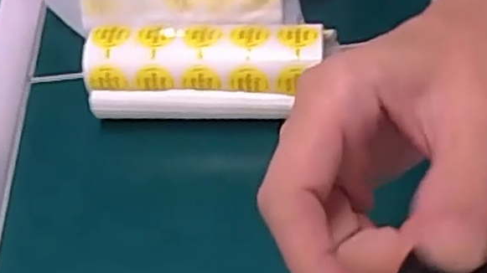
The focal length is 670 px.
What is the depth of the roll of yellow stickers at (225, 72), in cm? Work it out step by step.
Edge pixels: (83, 46), (337, 46)
Actual size ≈ 17.9 cm
Size in the image = 337 - 83 = 254 px
Depth = focal length · actual size / size in the image = 670 · 17.9 / 254 = 47.2 cm
